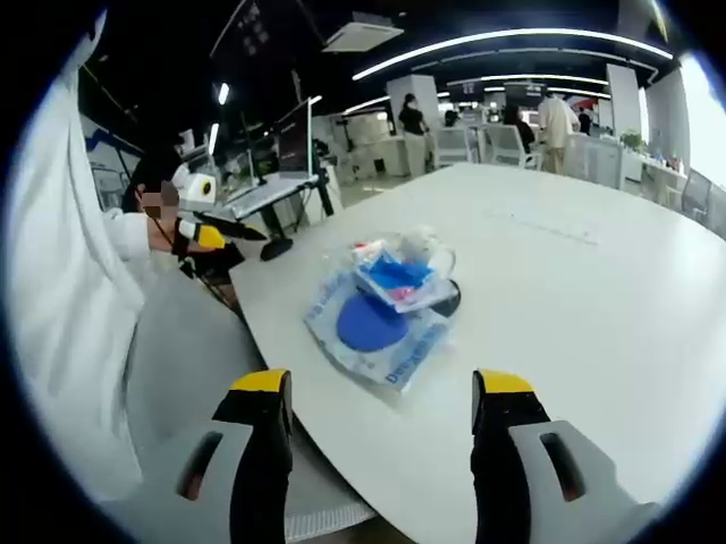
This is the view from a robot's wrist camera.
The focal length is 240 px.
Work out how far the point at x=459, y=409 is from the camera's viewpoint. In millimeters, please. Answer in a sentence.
The distance between the lens and the point at x=459, y=409 is 198 mm.
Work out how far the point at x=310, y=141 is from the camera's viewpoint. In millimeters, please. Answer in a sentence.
The distance between the lens and the point at x=310, y=141 is 591 mm.
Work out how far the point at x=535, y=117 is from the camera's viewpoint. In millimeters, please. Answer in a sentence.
The distance between the lens and the point at x=535, y=117 is 2194 mm.
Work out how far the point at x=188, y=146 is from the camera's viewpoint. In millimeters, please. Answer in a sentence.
The distance between the lens and the point at x=188, y=146 is 2988 mm.
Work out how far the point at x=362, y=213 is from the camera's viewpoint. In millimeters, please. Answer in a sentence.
The distance between the lens and the point at x=362, y=213 is 737 mm.
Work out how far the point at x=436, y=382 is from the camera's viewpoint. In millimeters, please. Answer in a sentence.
The distance between the lens and the point at x=436, y=382 is 234 mm.
